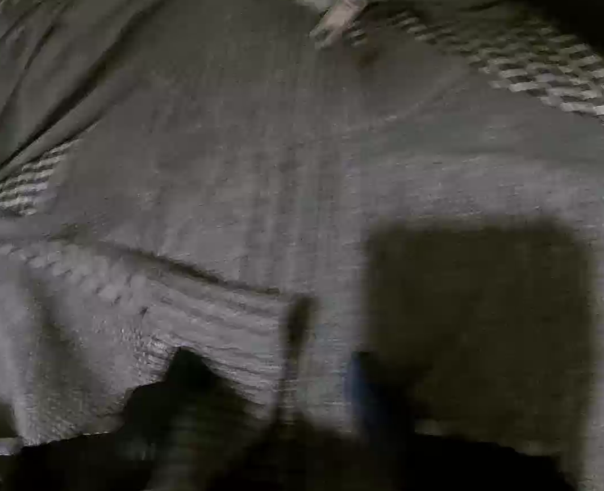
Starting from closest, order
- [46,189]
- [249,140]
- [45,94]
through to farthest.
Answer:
[249,140] < [46,189] < [45,94]

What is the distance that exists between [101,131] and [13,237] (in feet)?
0.265

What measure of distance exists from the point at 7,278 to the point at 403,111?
0.210 m

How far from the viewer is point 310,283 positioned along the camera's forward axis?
0.105 meters

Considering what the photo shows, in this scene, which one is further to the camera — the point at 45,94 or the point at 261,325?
the point at 45,94

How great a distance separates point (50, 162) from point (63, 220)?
14.5 centimetres

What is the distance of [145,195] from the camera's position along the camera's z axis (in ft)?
0.473

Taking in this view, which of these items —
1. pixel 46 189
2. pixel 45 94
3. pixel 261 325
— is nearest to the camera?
pixel 261 325

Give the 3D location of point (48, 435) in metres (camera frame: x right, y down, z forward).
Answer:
(-0.112, 0.083, 0.108)

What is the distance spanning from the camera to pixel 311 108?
0.130 metres

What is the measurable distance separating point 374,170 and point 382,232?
2.3 cm

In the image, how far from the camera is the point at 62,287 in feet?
0.436

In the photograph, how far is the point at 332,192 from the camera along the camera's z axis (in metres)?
0.115

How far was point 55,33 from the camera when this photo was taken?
20.8 centimetres

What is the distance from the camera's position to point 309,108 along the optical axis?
130mm

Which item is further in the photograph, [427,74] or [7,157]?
[7,157]

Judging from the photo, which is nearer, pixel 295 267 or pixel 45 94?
pixel 295 267

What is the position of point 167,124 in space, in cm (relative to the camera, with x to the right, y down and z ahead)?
(-6.1, -5.8, 14.9)

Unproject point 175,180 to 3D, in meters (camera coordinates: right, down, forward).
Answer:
(-0.053, -0.028, 0.140)

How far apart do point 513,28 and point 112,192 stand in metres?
0.284

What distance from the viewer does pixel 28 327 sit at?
0.130m

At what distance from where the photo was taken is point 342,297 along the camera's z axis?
10.1 centimetres

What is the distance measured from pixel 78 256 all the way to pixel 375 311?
12.9 cm
